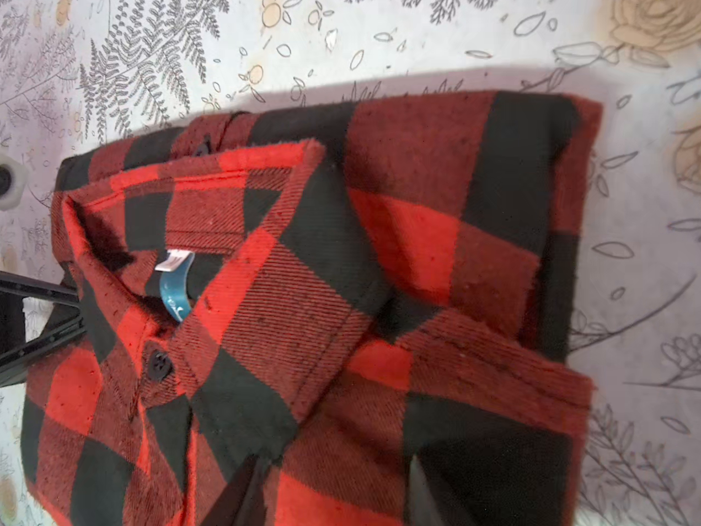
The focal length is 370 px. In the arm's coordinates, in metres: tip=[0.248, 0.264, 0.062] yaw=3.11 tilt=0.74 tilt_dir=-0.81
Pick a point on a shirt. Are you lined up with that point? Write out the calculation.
Shirt: pixel (377, 225)
Where the gripper would land if lowered straight down: (351, 462)
Gap right in the image ≈ 0.001 m
Gap up in the image ≈ 0.063 m
Image right, in the arm's axes = (cos(yaw), sin(yaw)) = (cos(3.11), sin(3.11)) = (-1.000, 0.032)
Image up, in the arm's axes = (-sin(yaw), cos(yaw)) = (-0.032, -1.000)
Move = gap right · image right + gap up · image up = 0.001 · (-1.000, 0.032) + 0.063 · (-0.032, -1.000) = (-0.003, -0.063) m
Target = tip + move = (0.248, 0.264) + (-0.003, -0.063) = (0.245, 0.201) m
Length of the move = √((-0.003)² + (-0.063)²) = 0.063 m
Lined up (within 0.02 m)? 0.063 ≥ 0.02, so no
